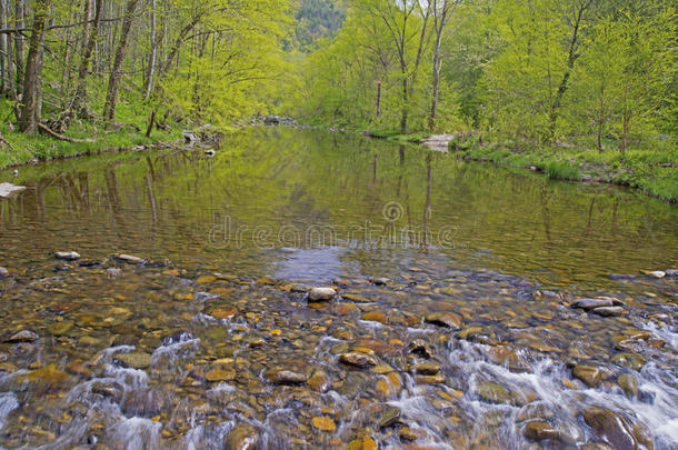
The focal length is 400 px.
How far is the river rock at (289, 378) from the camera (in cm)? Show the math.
Edges: (266, 377), (307, 377)
Physical span ≈ 36.0 cm
Span in pixels = 307 - 266 = 41 px
Depth = focal length × physical span / span in pixels = 400 × 36.0 / 41 = 351.2 cm
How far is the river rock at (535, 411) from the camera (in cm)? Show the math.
Edges: (515, 415), (554, 414)
Physical span ≈ 32.6 cm
Span in pixels = √((554 - 515)² + (415 - 414)²) = 39 px
Depth = focal length × physical span / span in pixels = 400 × 32.6 / 39 = 334.4 cm
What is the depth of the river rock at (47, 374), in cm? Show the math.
Edges: (29, 376), (66, 373)
Physical span ≈ 31.3 cm
Span in pixels = √((66 - 29)² + (376 - 373)²) = 37 px
Depth = focal length × physical span / span in pixels = 400 × 31.3 / 37 = 338.4 cm
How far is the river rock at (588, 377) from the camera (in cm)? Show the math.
Edges: (575, 365), (600, 382)
Physical span ≈ 29.3 cm
Span in pixels = √((600 - 575)² + (382 - 365)²) = 30 px
Depth = focal length × physical span / span in pixels = 400 × 29.3 / 30 = 390.7 cm
